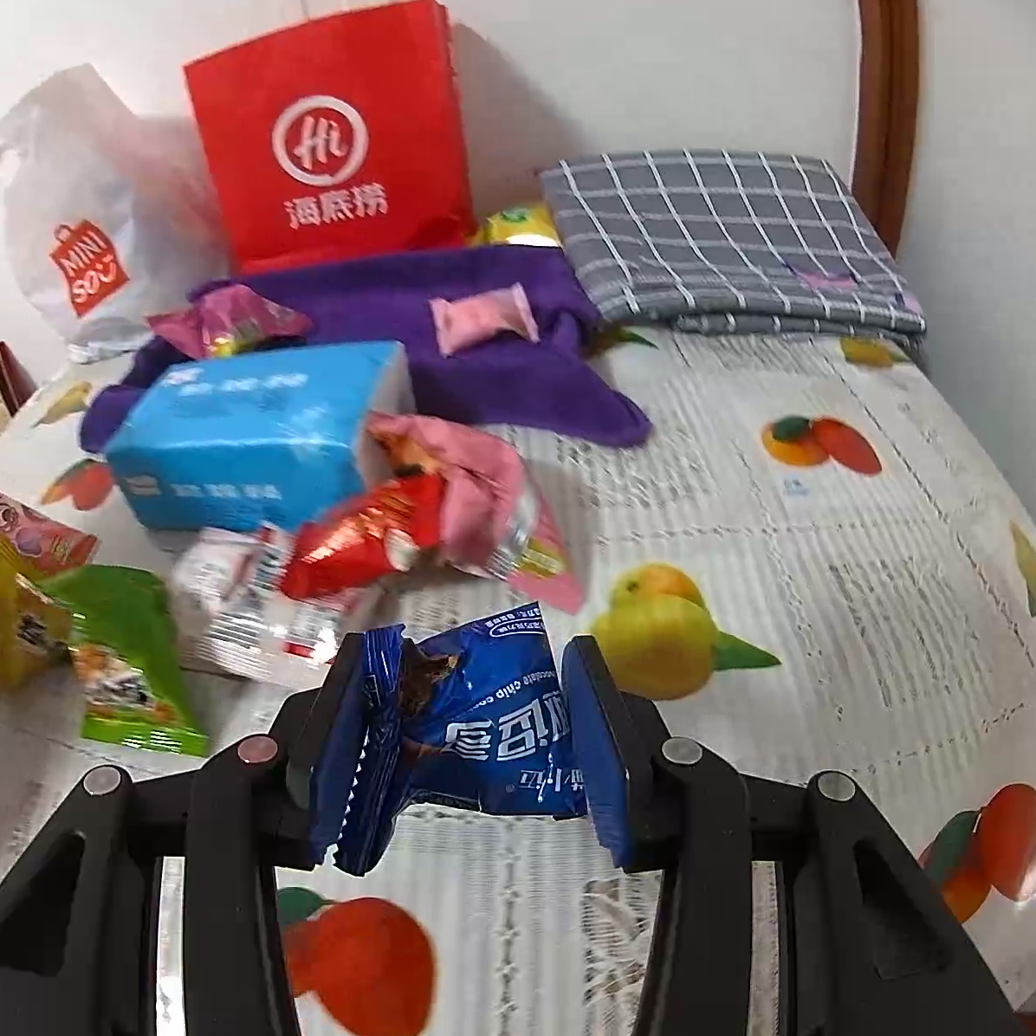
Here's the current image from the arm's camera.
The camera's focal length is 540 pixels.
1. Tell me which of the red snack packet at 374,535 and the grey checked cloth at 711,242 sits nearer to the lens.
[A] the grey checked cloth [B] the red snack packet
[B]
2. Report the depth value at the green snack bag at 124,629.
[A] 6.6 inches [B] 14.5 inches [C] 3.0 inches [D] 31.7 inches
[A]
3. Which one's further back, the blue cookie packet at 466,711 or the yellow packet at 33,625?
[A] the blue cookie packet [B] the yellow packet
[B]
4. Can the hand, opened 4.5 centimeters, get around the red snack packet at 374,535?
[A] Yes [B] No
[A]
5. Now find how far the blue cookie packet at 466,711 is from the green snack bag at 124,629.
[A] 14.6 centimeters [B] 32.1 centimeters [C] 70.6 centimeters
[A]
